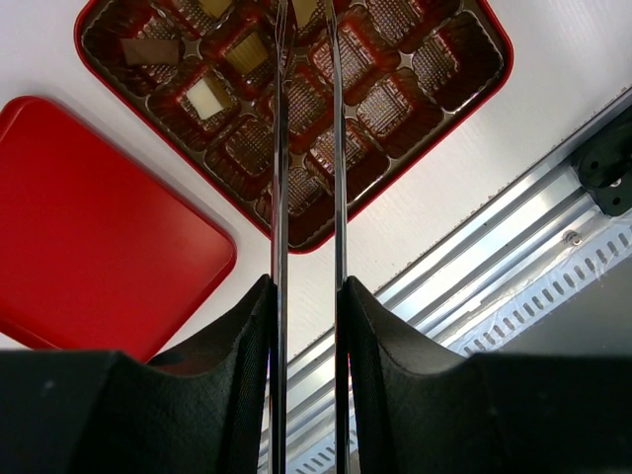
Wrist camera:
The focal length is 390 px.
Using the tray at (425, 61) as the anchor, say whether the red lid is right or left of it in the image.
Left

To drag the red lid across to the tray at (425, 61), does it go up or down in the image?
Up

